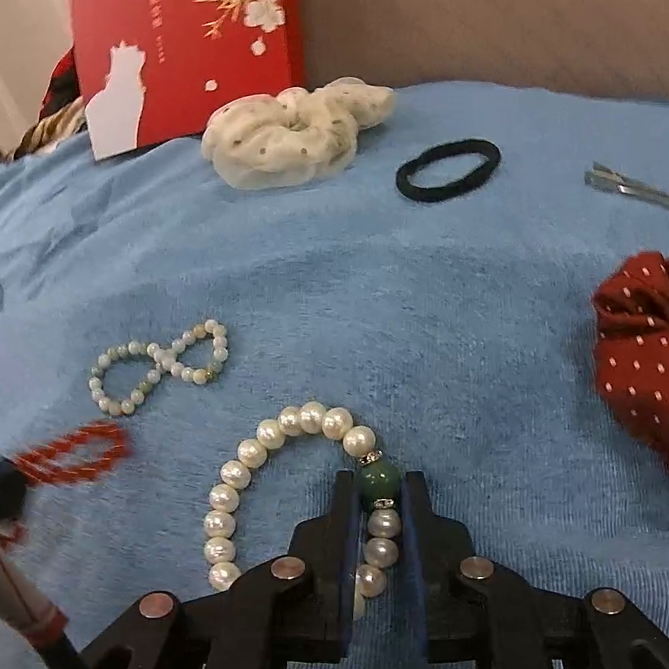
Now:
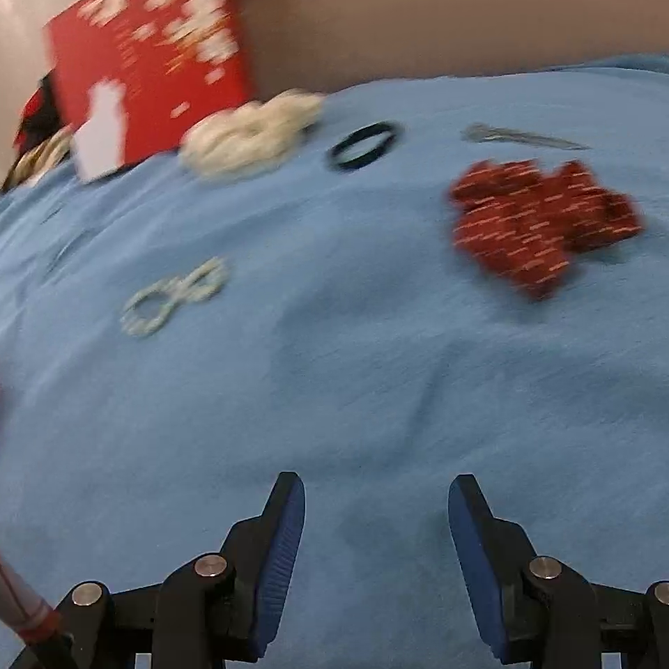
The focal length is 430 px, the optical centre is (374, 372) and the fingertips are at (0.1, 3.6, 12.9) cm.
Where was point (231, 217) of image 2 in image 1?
[252, 250]
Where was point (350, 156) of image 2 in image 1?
[425, 181]
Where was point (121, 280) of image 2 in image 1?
[98, 318]
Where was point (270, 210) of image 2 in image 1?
[305, 254]
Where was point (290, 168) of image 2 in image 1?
[342, 186]
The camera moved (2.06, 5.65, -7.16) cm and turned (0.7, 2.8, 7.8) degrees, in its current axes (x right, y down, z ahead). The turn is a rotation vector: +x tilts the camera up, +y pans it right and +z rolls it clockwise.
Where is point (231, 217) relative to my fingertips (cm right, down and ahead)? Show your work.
Match in image 1: (252, 250)
Lens distortion: too large to triangulate
Depth ≈ 25.9 cm
Right of the camera ≈ -9.5 cm
Down from the camera ≈ -10.2 cm
From the fingertips = (right, down, depth) − fingertips = (-9.5, -10.2, 25.9) − (0.1, 3.6, 12.9) = (-9.6, -13.8, 13.0) cm
Between the fingers? no
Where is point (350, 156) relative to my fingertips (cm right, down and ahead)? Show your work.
Match in image 1: (425, 181)
Lens distortion: too large to triangulate
Depth ≈ 27.0 cm
Right of the camera ≈ -1.7 cm
Down from the camera ≈ -15.0 cm
From the fingertips = (right, down, depth) − fingertips = (-1.7, -15.0, 27.0) − (0.1, 3.6, 12.9) = (-1.8, -18.6, 14.1) cm
Between the fingers? no
